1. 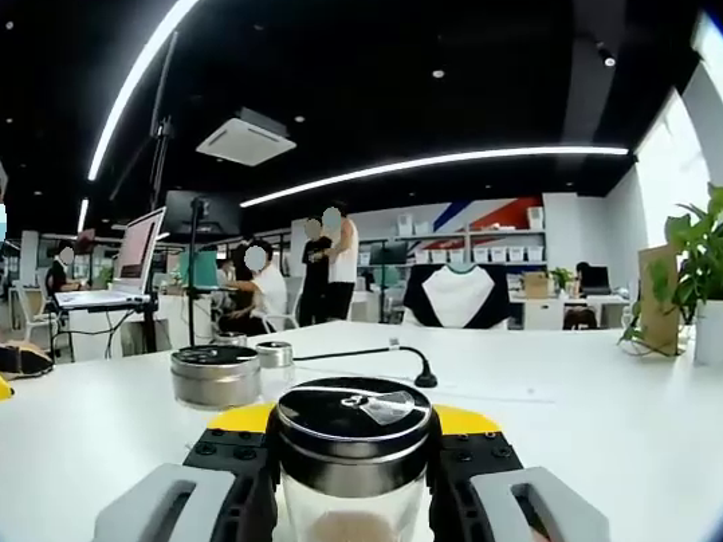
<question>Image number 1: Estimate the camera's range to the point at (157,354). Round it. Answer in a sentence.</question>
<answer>The camera is 0.5 m from the point at (157,354).</answer>
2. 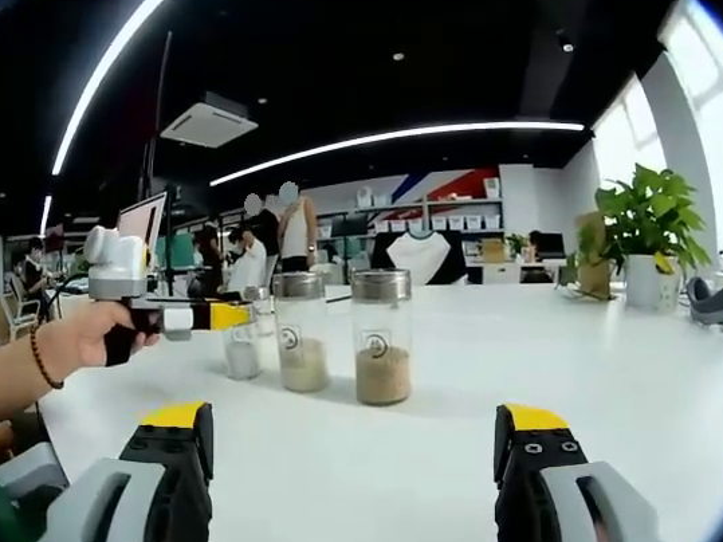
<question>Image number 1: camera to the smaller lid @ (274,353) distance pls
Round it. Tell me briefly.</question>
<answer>0.3 m or so.</answer>
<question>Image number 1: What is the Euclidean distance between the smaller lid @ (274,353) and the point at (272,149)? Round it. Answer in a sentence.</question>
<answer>That's roughly 3.3 m.</answer>
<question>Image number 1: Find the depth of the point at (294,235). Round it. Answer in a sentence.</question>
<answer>That's 5.6 m.</answer>
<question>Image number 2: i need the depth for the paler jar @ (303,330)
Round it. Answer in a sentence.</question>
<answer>I'd say 0.3 m.</answer>
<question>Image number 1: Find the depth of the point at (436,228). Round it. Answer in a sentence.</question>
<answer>I'd estimate 5.1 m.</answer>
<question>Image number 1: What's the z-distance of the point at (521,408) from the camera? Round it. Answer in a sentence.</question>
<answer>The camera is 0.3 m from the point at (521,408).</answer>
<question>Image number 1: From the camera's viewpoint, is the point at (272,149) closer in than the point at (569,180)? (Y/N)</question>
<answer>Y</answer>
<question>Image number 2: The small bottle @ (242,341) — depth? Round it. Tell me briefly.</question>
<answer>About 0.3 m.</answer>
